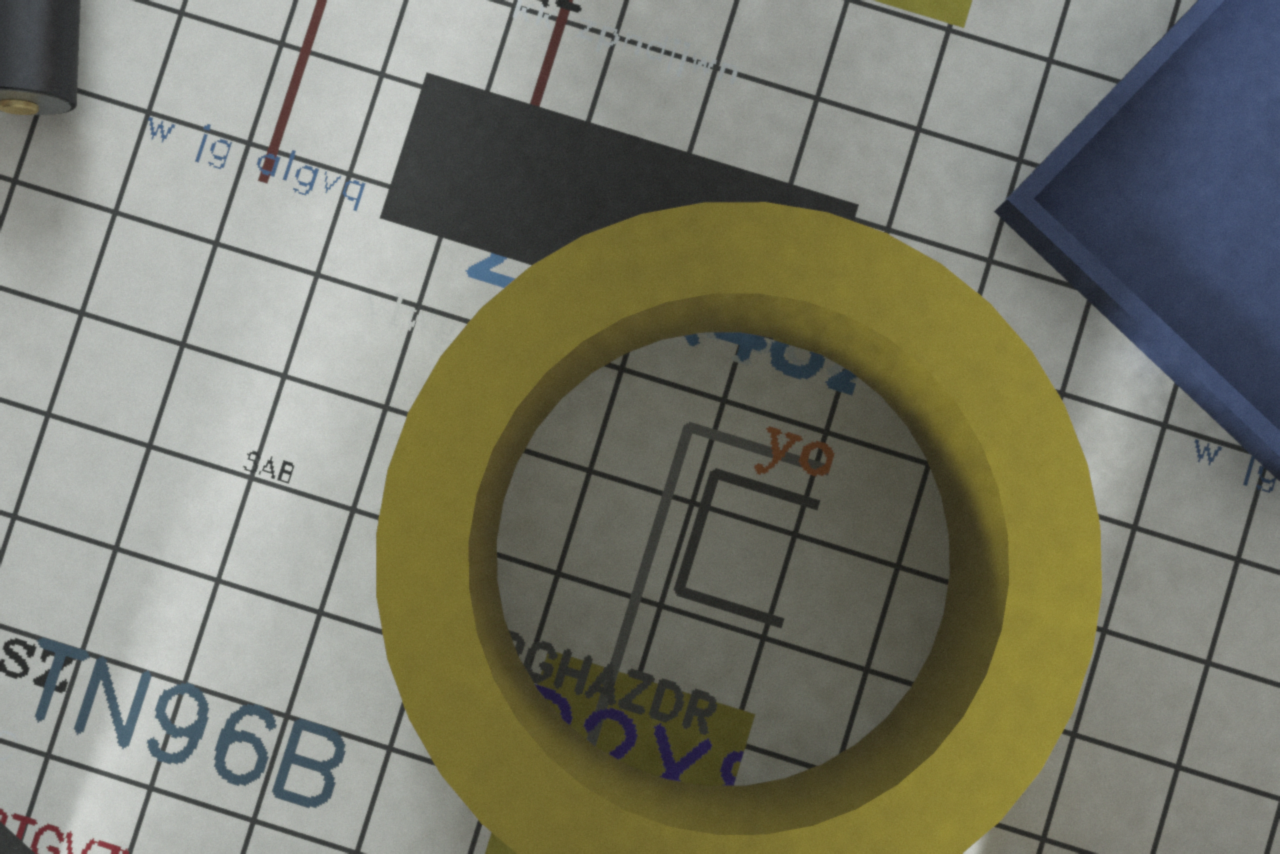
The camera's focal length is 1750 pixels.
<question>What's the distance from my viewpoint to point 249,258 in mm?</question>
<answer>297</answer>
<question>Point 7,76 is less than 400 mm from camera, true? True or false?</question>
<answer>True.</answer>
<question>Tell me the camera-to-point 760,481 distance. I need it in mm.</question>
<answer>295</answer>
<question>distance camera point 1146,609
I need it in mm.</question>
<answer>293</answer>
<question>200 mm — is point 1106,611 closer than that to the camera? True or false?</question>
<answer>False.</answer>
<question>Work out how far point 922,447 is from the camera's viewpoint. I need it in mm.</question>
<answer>292</answer>
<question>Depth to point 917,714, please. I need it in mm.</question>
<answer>272</answer>
